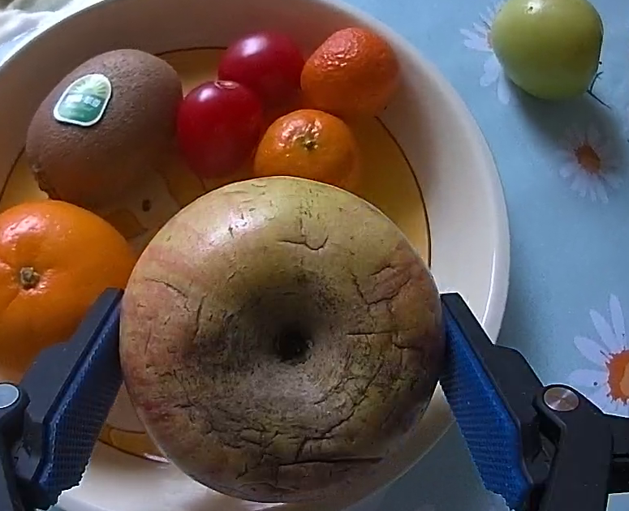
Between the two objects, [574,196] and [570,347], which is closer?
[570,347]

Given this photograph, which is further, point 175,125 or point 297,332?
point 175,125

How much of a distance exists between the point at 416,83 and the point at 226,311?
125mm

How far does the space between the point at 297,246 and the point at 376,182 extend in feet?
0.327

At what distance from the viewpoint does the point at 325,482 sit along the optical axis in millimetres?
91

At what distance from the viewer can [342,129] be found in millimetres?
158

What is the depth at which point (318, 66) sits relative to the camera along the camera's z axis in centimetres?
16.1

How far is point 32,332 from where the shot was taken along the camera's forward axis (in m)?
0.114

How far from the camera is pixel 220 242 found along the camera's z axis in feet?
0.300

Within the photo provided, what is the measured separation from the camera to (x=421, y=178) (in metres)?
0.183

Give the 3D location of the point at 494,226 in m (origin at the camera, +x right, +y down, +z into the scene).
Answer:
(0.058, -0.008, 0.154)

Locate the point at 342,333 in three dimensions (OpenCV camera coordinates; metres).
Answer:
(0.005, 0.015, 0.093)

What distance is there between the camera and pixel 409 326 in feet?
0.314

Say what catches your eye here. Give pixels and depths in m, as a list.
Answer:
- orange [40,281]: 0.117 m
- cream duck plate [474,158]: 0.163 m
- kiwi [104,137]: 0.145 m

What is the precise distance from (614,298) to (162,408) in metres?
0.187

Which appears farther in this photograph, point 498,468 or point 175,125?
point 175,125

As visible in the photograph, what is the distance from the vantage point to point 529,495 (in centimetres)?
6.7

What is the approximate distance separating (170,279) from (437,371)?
0.057 metres
